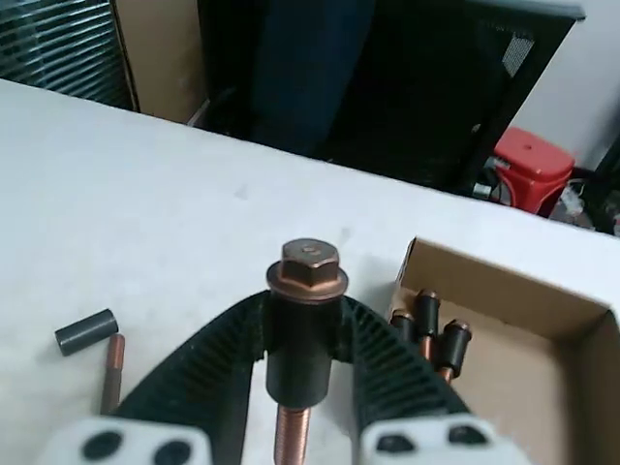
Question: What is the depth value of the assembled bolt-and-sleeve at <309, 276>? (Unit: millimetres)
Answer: approximately 114mm

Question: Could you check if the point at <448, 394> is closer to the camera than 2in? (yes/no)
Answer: no

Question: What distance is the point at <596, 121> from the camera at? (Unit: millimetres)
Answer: approximately 1459mm

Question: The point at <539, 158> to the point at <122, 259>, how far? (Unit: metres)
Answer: approximately 1.083m

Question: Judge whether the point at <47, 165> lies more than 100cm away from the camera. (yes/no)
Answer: no

